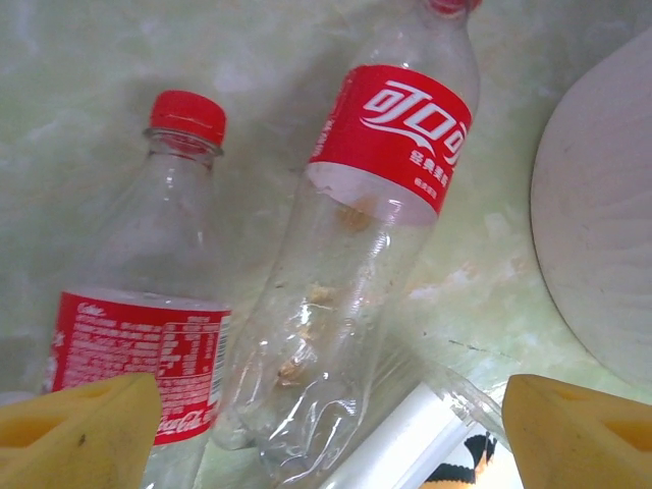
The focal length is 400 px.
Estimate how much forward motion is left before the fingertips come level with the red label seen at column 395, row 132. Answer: The red label seen at column 395, row 132: 8.5 centimeters.
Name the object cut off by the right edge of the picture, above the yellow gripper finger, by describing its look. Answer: A rounded, whitish object
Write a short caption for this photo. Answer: Empty plastic bottles between gripper fingers
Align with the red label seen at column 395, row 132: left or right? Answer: Pretty sure it's right.
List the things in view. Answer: Two clear plastic bottles with red labels, a white cylindrical item in clear plastic, a rounded whitish object and two yellow gripper fingers are on or above a mottled green surface.
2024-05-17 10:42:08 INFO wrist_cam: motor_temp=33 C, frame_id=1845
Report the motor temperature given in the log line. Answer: The motor temperature is 33 C.
